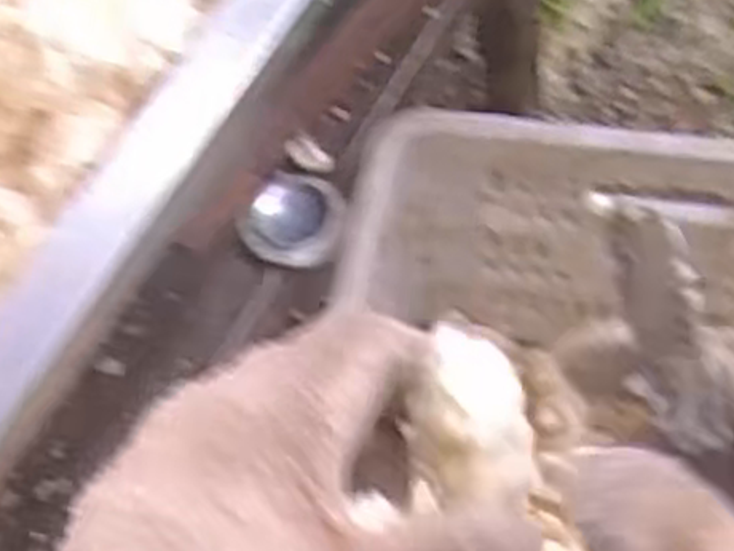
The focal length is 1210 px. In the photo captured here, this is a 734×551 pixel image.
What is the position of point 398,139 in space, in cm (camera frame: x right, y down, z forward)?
(1.8, -8.0, 71.6)

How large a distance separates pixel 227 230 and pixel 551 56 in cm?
47.3

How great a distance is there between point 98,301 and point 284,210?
25.7 centimetres

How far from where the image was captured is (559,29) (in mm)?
1087

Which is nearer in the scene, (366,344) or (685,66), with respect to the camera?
(366,344)

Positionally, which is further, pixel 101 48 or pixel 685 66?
pixel 685 66

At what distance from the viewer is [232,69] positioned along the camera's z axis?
51.4cm

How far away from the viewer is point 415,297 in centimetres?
83.4

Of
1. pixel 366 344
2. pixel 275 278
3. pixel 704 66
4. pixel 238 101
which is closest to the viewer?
pixel 366 344

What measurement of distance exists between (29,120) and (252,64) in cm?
10.3

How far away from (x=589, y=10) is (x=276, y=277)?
1.699 feet

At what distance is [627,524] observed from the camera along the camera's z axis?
0.886 feet

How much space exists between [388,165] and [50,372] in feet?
1.003

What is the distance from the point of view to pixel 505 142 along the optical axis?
2.358 feet

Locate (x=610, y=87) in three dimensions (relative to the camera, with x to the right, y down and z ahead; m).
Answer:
(0.210, -0.163, 1.057)

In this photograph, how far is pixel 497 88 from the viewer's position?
995 mm

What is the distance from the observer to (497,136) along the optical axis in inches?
28.17

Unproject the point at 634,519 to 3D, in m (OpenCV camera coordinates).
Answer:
(0.059, 0.054, 0.270)

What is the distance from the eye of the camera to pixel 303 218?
2.324ft

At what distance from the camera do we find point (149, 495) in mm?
278

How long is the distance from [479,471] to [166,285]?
16.35 inches

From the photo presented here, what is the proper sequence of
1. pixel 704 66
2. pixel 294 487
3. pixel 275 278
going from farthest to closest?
1. pixel 704 66
2. pixel 275 278
3. pixel 294 487
